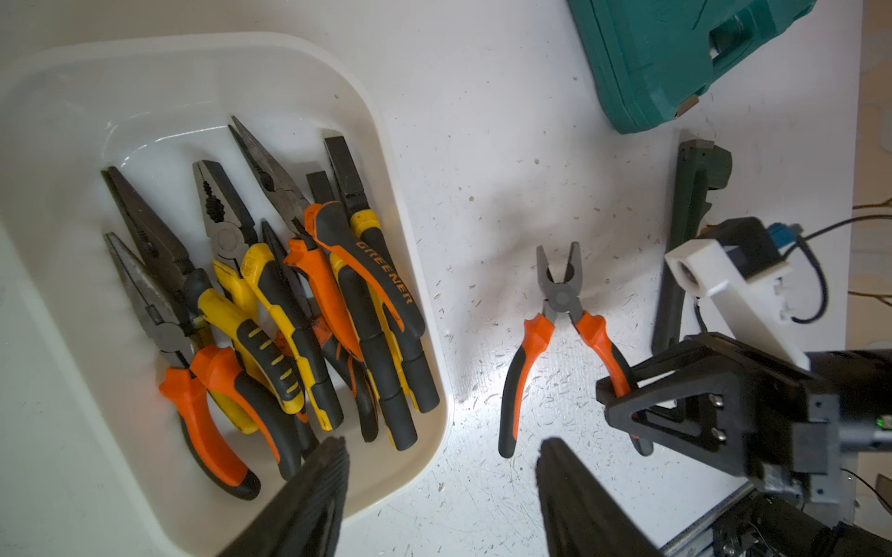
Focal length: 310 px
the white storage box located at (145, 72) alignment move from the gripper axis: left 13.6 centimetres / up 10.2 centimetres
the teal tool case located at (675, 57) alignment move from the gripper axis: right 18.3 centimetres / up 12.2 centimetres
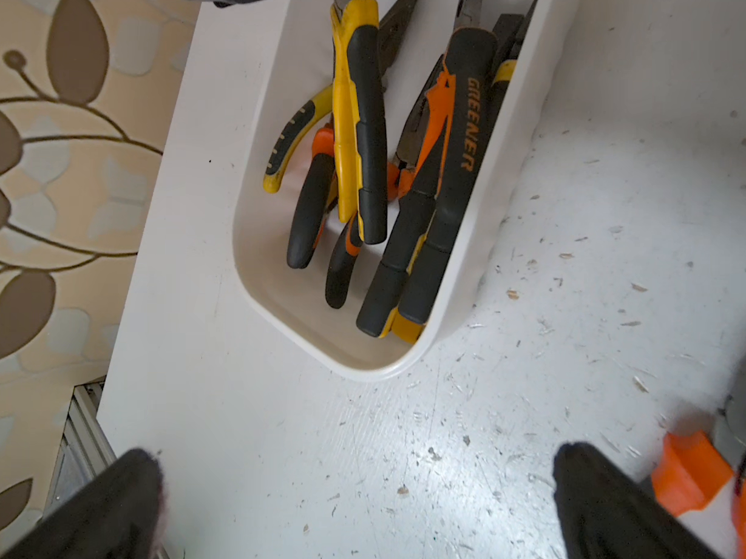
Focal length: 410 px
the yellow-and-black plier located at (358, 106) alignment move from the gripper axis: right 0.2 centimetres / up 5.5 centimetres
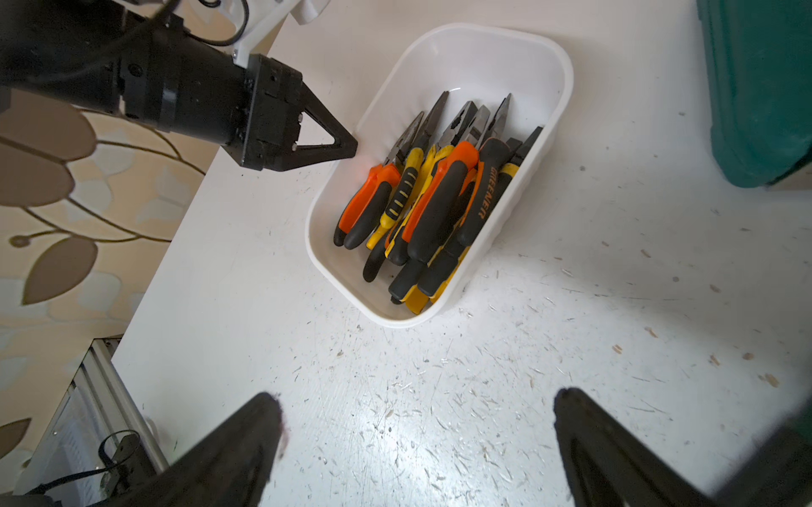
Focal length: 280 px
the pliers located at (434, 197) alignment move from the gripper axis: right 1.6 centimetres / up 2.2 centimetres
